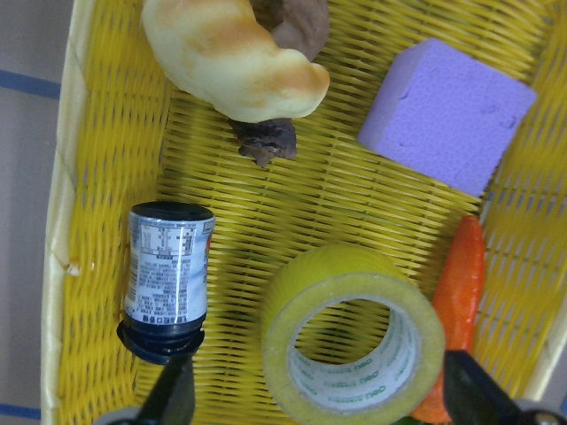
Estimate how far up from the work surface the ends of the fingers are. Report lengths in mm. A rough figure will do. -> 137
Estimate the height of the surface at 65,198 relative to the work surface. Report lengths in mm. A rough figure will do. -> 74
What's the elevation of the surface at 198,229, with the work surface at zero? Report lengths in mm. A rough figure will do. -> 47
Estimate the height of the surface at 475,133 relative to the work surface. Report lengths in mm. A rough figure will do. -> 61
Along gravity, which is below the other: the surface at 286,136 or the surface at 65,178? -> surface at 286,136
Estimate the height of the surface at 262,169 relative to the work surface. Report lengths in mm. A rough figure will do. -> 0
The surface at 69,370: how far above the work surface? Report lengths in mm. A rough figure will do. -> 68
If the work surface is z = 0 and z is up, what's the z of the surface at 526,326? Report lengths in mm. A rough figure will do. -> 62
